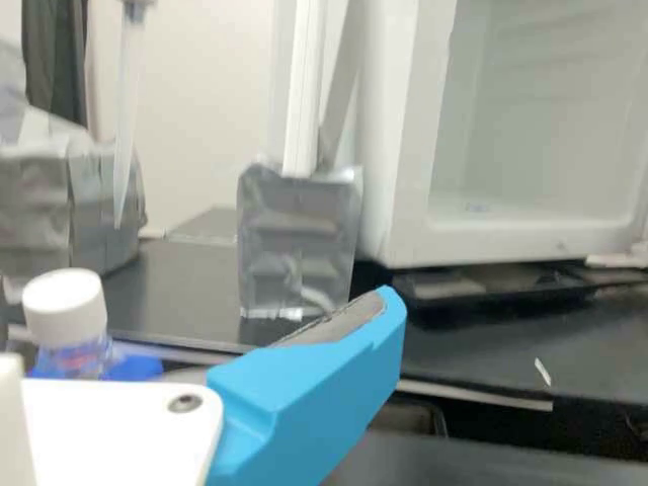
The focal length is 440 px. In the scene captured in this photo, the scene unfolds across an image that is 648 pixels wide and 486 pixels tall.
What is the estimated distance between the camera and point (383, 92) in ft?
1.19

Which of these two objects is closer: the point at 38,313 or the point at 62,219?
the point at 38,313

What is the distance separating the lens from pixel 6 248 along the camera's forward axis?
15.06 inches

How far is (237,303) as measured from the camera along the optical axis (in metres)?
0.39

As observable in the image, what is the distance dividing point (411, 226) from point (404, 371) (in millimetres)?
124

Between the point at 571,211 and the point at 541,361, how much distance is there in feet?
1.00

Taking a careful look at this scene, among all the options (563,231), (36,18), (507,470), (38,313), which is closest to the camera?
(507,470)

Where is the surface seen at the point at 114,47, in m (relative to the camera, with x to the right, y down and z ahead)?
(-0.709, -0.653, 1.485)

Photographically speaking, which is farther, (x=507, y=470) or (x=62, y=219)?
(x=62, y=219)

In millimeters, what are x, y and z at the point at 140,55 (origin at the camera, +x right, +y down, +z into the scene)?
(-148, -148, 352)

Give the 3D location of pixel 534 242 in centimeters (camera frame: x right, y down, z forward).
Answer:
(20.0, 0.0, 43.2)

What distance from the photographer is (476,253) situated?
402 mm

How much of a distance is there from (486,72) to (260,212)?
1.564ft

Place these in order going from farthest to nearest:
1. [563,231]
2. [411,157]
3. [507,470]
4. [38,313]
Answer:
[563,231], [411,157], [38,313], [507,470]

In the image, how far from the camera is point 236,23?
1.32 metres

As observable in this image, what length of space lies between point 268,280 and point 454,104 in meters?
0.45

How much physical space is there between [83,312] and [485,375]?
0.795 feet

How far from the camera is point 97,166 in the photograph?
410 millimetres

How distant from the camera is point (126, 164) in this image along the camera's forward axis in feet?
1.18

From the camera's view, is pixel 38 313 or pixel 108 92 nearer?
pixel 38 313

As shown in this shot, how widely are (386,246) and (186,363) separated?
176 millimetres

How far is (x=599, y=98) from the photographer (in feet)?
1.67

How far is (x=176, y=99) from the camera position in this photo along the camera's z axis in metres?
1.38
